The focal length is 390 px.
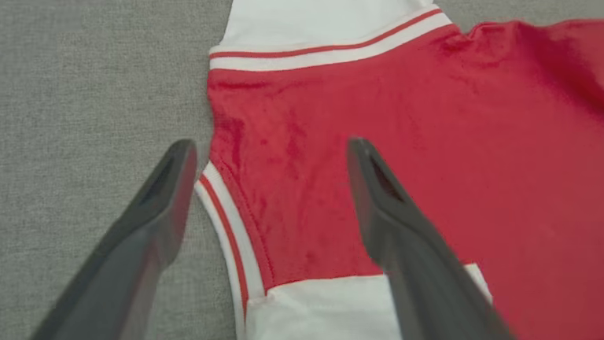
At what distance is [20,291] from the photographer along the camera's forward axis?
0.552 feet

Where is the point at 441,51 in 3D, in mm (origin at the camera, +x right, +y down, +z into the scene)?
(94, -81, 265)

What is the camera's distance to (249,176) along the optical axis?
204mm

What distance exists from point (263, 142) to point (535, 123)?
185 millimetres

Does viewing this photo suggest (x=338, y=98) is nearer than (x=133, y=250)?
No

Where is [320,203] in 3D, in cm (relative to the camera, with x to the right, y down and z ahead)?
(0.9, 1.7, 21.2)

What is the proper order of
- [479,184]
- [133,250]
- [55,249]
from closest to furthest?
[133,250] < [55,249] < [479,184]

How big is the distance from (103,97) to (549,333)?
0.278 meters

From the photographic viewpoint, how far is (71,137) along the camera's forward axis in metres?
0.191

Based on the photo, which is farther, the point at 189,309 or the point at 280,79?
the point at 280,79

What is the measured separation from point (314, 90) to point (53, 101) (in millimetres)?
149

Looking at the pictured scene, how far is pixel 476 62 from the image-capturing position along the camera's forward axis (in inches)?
10.64

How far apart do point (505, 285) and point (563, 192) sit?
3.01 inches

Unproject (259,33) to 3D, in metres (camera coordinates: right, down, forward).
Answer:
(-0.026, -0.086, 0.232)

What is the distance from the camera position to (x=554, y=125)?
0.893 ft

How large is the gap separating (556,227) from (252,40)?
215mm

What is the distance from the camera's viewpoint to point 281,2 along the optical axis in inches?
9.69

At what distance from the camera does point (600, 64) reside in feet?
0.881

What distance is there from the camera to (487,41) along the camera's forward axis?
10.87 inches

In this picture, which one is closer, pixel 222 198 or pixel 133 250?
pixel 133 250

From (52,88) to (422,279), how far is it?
21.1 centimetres

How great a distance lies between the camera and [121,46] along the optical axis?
0.212m

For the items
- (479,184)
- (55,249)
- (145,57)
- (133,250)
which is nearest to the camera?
(133,250)
